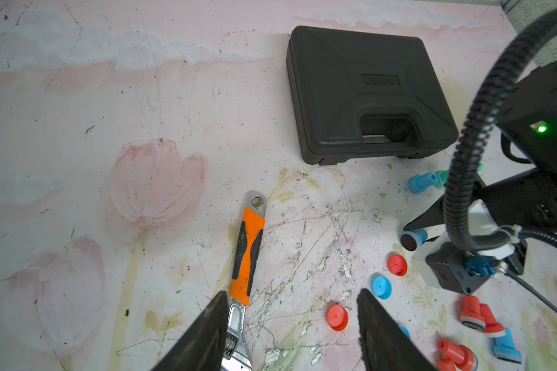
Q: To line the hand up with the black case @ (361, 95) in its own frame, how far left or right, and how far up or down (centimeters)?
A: right by 9.3 centimeters / up by 5.8 centimeters
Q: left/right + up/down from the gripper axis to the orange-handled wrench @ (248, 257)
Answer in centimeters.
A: left by 5.3 centimeters / down by 9.6 centimeters
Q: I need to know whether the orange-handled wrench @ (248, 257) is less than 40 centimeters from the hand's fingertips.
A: yes
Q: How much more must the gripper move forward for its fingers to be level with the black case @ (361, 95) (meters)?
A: 0.245 meters
